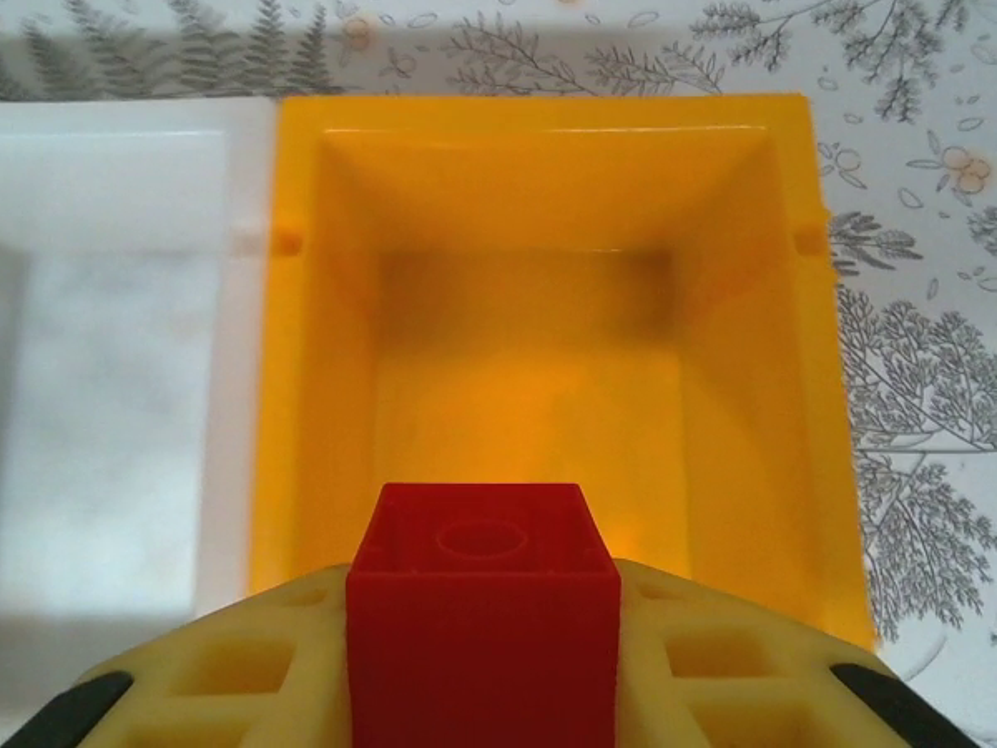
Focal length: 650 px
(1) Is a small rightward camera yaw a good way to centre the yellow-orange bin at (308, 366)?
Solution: no
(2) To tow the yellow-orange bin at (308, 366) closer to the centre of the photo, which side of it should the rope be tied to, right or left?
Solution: right
